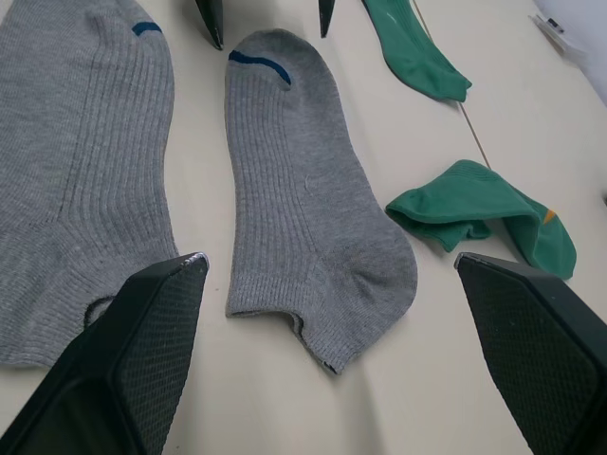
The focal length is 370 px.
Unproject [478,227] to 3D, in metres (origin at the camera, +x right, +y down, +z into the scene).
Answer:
(0.122, 0.002, 0.256)

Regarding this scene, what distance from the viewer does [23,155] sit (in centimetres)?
14.1

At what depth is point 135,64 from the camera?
19.1 centimetres

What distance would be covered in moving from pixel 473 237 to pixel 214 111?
189mm

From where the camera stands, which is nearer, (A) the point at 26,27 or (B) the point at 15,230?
(B) the point at 15,230

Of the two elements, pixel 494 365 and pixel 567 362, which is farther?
pixel 494 365

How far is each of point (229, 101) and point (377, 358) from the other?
0.521 ft

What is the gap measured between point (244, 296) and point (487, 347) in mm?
97

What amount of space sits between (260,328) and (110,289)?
0.059 m

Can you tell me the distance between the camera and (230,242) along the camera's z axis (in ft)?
0.549

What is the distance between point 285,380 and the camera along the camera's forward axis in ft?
0.487

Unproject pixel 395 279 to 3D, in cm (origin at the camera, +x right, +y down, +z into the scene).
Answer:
(4.9, 2.9, 19.6)

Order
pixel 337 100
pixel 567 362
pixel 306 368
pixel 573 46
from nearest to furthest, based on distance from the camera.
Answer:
pixel 567 362, pixel 306 368, pixel 337 100, pixel 573 46

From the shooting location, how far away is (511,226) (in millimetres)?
271

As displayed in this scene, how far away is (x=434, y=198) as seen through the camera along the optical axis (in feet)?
0.766

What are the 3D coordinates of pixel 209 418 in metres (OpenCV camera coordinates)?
(-0.033, 0.068, 0.129)

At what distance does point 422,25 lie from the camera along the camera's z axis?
408mm

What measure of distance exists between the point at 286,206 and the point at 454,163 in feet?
0.531

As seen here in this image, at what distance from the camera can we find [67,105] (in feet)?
0.527

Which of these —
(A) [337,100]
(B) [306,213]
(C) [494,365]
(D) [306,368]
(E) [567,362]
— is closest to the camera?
(E) [567,362]

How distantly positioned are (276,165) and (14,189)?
0.116 meters

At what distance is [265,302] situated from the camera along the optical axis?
0.518 feet

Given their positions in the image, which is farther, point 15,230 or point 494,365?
point 15,230
